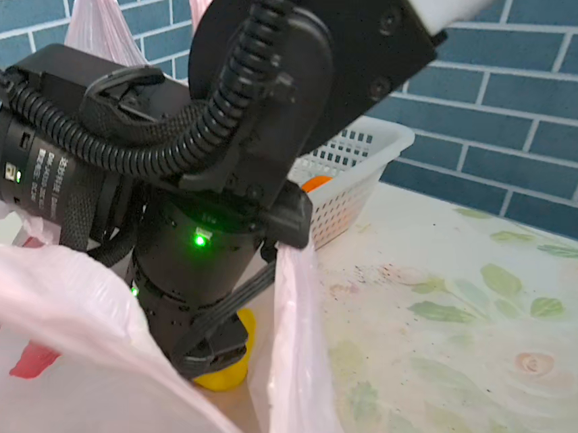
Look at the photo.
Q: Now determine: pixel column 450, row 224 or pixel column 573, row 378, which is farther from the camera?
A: pixel column 450, row 224
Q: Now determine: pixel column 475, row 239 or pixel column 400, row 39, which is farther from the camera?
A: pixel column 475, row 239
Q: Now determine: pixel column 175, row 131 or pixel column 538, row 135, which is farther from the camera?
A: pixel column 538, row 135
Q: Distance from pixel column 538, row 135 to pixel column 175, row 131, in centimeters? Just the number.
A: 61.8
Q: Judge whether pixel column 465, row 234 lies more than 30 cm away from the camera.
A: yes
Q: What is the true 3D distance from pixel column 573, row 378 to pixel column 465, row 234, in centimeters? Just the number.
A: 21.0
